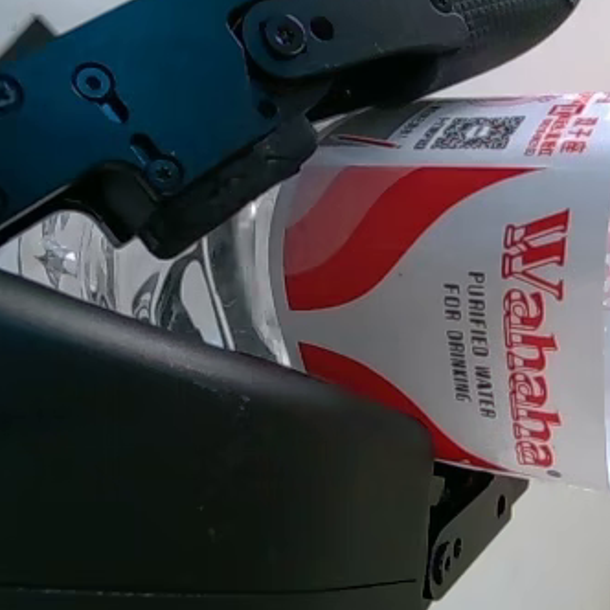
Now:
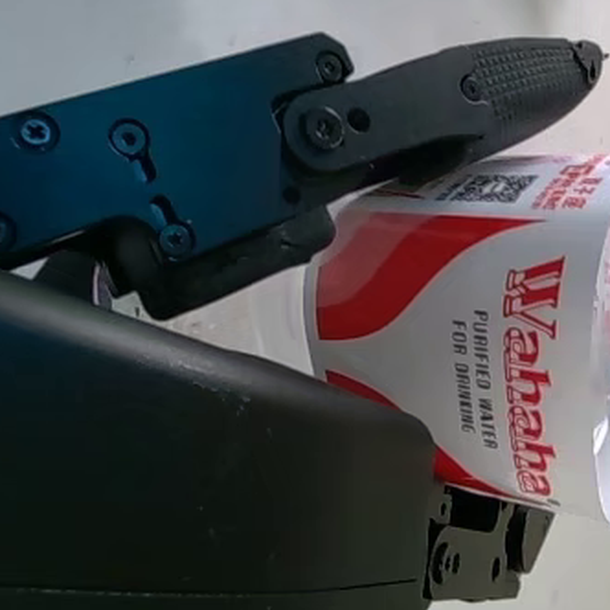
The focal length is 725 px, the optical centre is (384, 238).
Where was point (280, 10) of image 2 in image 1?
out of view
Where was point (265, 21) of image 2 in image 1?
out of view
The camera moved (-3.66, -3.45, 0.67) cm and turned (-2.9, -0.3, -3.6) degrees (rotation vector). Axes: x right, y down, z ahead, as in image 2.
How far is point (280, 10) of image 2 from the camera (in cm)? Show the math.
In image 1: out of view, so can't triangulate
Estimated depth ≈ 20.1 cm
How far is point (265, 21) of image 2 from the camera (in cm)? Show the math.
In image 1: out of view, so can't triangulate
Estimated depth ≈ 19.7 cm
